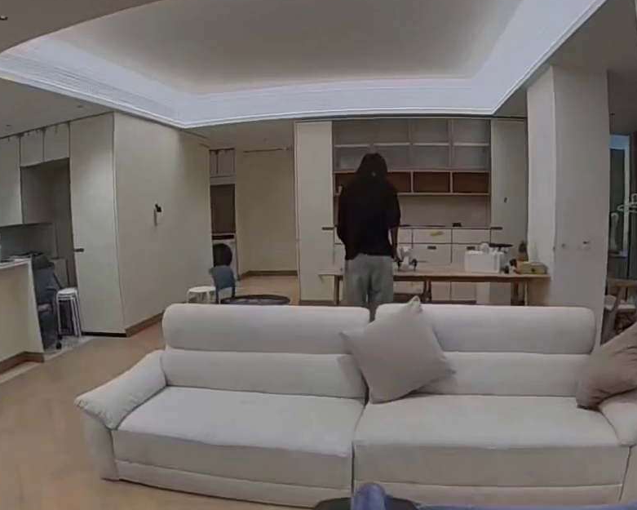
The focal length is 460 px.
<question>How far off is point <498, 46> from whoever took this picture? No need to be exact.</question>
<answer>approximately 3.6m</answer>
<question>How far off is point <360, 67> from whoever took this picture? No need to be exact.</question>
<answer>approximately 4.5m</answer>
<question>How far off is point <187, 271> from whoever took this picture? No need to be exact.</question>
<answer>approximately 6.1m</answer>
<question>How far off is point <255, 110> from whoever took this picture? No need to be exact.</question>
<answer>approximately 5.5m</answer>
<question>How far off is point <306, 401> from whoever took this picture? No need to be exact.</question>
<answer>approximately 2.2m</answer>
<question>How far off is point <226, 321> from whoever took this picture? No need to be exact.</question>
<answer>approximately 2.5m</answer>
